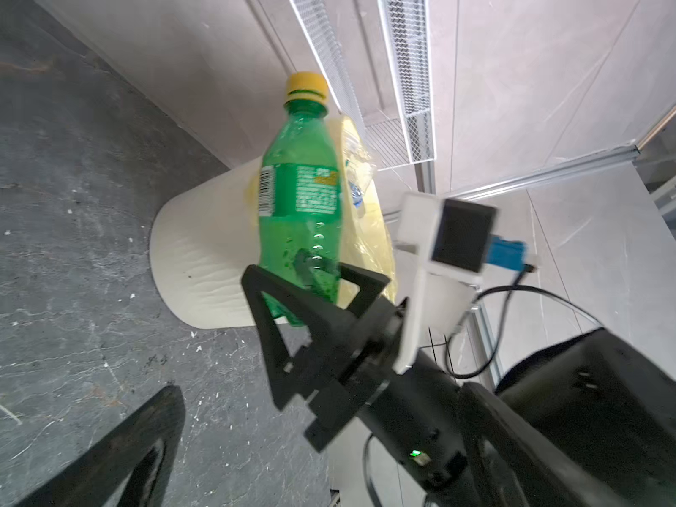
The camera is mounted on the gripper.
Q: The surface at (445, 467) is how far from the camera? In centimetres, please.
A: 15.4 centimetres
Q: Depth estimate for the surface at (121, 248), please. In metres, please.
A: 0.347 metres
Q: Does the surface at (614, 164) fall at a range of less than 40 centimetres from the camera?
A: no
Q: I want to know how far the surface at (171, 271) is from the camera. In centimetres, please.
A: 35.8 centimetres
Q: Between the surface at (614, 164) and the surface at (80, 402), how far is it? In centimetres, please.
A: 120.6 centimetres
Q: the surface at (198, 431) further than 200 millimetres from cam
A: yes
